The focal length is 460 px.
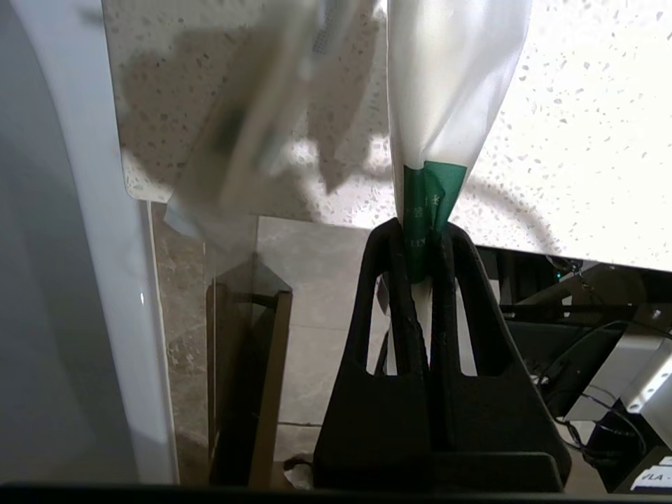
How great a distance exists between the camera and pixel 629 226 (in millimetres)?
271

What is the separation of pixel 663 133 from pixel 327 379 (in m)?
1.53

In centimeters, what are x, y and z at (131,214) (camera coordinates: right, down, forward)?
(-23.1, -4.3, 54.8)

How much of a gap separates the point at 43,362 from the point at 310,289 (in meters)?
0.73

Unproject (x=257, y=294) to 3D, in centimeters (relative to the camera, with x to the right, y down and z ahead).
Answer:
(-23.1, 12.9, 141.3)

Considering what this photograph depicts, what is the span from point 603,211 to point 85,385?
55.11 inches

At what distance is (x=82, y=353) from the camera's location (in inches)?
48.96

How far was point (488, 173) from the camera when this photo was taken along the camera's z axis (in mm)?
252

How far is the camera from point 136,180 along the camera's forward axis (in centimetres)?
25.9

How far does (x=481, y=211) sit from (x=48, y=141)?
35.39 inches

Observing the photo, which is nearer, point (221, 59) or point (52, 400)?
point (221, 59)

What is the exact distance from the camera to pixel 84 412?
1.37m

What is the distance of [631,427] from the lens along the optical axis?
516mm

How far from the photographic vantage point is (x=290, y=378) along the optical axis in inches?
64.37

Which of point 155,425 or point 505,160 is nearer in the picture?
point 505,160

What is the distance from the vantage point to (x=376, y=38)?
0.21 meters

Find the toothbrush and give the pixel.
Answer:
(449, 92)

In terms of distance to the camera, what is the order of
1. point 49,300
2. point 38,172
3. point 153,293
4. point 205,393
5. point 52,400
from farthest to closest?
point 52,400
point 49,300
point 38,172
point 205,393
point 153,293
